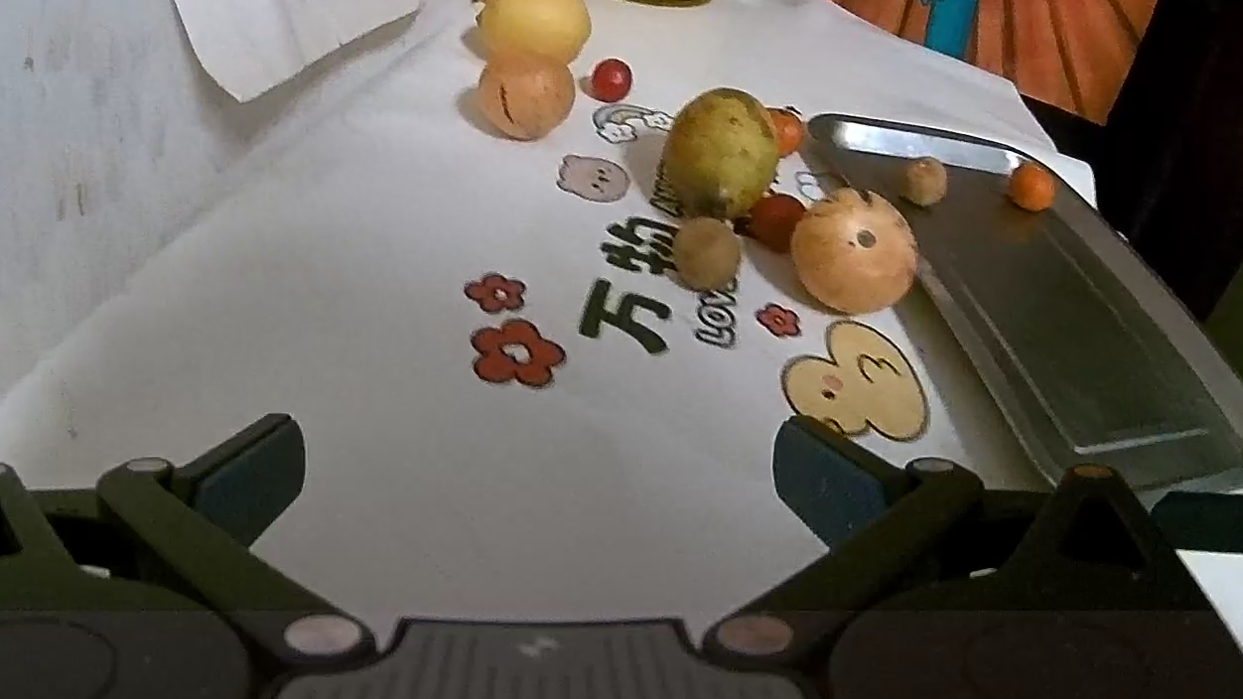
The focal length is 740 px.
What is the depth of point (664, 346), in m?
0.255
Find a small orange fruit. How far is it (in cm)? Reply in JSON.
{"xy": [1031, 188], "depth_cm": 38.4}
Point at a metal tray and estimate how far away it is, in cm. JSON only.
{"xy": [1097, 367], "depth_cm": 27.5}
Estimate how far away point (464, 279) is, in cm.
26.7
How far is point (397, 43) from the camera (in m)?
0.408
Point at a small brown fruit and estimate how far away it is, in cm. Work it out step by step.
Pixel: (706, 246)
Edge pixels: (707, 218), (707, 290)
Size in pixels = 290 − 218 = 72 px
Physical size ≈ 2.8 cm
Depth = focal length × physical size / size in pixels = 740 × 2.8 / 72 = 28.8 cm
